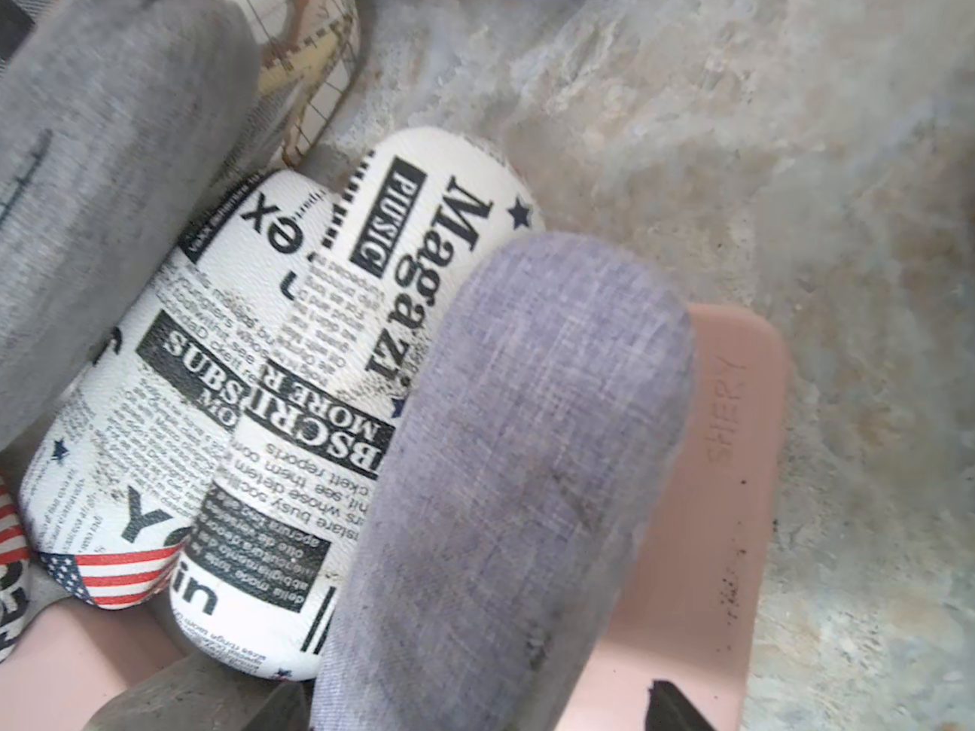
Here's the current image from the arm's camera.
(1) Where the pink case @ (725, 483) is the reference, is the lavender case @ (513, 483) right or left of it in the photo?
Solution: left
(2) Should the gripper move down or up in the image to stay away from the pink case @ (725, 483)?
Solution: down
